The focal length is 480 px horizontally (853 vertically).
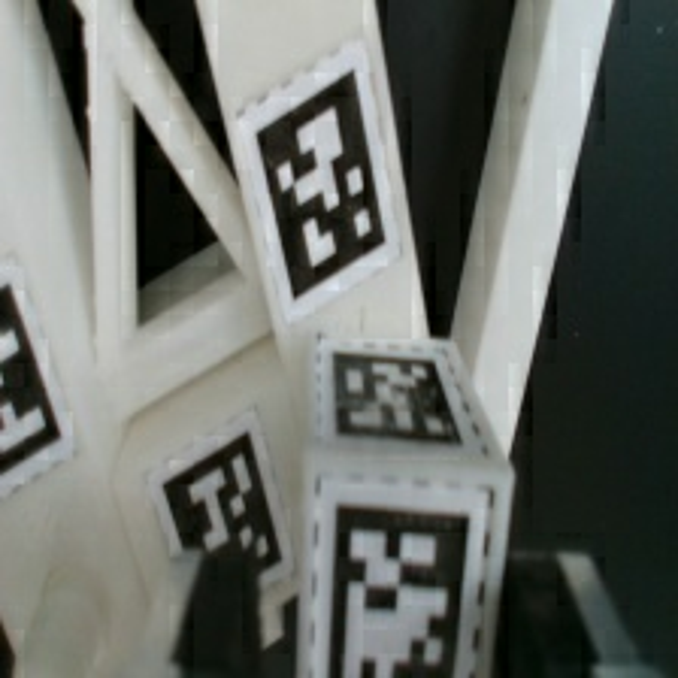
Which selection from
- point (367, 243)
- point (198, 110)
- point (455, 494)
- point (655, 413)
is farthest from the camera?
point (655, 413)

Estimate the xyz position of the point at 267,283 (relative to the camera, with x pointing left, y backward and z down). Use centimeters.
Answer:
(1.6, -9.9, -0.6)

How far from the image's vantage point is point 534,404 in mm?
220

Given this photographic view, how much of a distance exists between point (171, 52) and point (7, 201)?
0.09m

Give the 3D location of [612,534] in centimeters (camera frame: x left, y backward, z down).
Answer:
(-13.4, -23.9, 5.6)

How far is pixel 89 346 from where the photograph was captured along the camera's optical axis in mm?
108

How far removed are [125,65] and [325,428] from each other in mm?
66

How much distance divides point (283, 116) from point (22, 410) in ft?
0.22

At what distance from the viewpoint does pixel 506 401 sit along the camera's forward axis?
18.3 cm

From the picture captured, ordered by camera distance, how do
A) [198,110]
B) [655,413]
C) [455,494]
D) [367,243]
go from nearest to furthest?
[455,494]
[367,243]
[198,110]
[655,413]

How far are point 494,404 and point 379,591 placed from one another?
12.9 centimetres

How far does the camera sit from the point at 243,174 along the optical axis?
0.09 m

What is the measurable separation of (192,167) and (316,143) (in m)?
0.03

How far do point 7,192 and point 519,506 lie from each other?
21.2cm

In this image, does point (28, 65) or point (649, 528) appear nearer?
point (28, 65)

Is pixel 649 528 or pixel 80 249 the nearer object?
pixel 80 249

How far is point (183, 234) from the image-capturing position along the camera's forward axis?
19.2 cm

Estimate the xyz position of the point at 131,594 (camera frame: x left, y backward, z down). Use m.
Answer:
(0.050, -0.112, 0.034)

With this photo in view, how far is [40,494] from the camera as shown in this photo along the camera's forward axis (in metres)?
0.11

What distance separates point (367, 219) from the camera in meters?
0.10

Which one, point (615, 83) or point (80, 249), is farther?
point (615, 83)

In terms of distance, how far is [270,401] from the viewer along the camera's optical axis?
0.11m

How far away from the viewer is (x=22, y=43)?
3.96 inches
